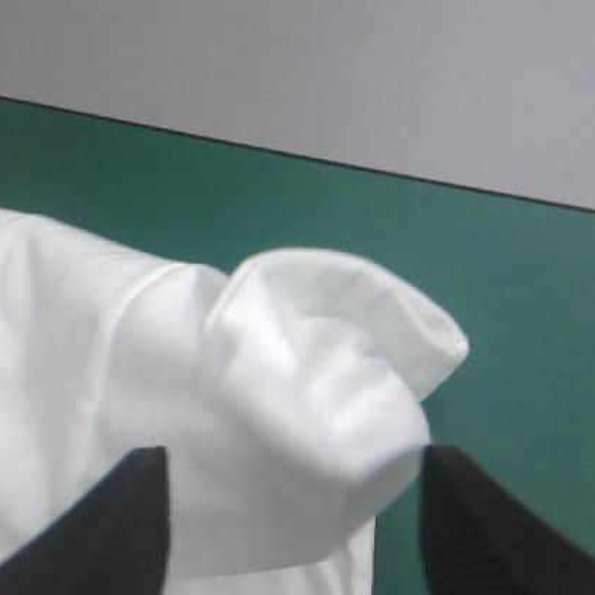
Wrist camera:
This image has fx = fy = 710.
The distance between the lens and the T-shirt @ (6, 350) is 12 inches.
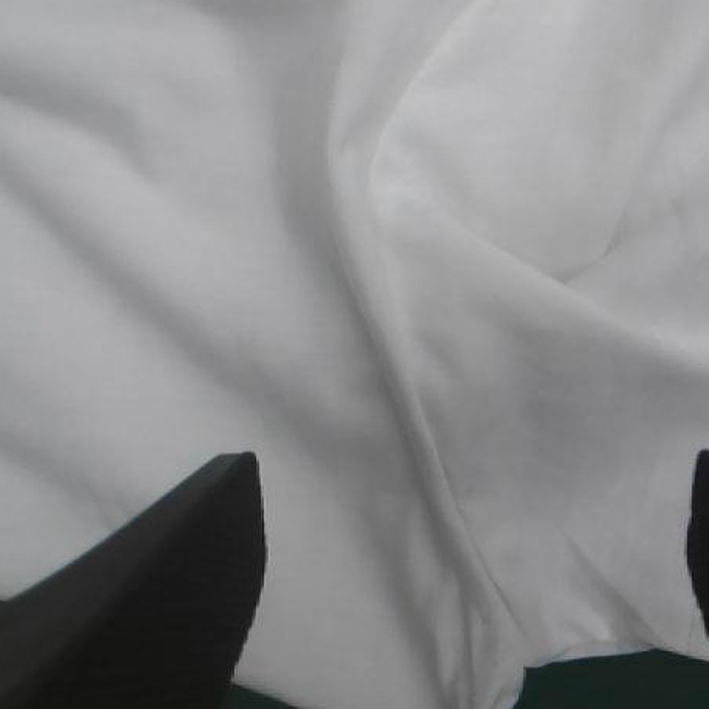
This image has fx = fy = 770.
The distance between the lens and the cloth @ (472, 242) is 7 inches.
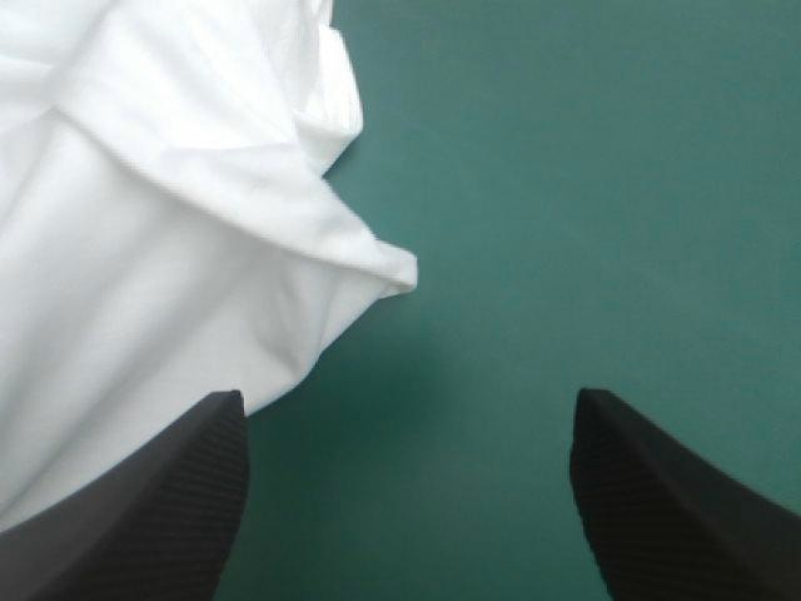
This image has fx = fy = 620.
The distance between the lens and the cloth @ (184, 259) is 7 inches.
